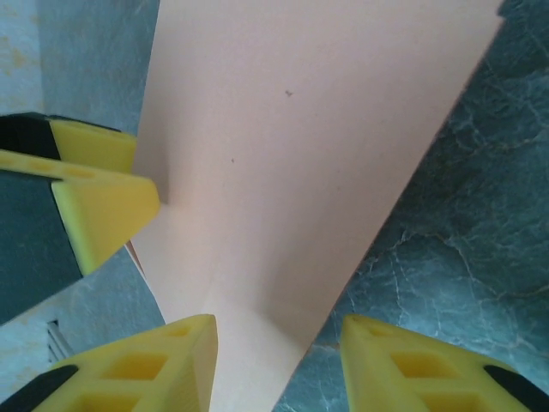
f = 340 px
From the lens, the spot at pixel (503, 343) is about 99 millimetres away.
Looking through the camera, the spot at pixel (334, 318) is about 143 millimetres away.
Between the spot at pixel (109, 161) and the spot at pixel (448, 276), the one closer to the camera is the spot at pixel (448, 276).
Checking the spot at pixel (202, 388) against the spot at pixel (479, 153), the farther from the camera turns out to be the spot at pixel (479, 153).
The depth of the spot at pixel (131, 67) is 274 millimetres.
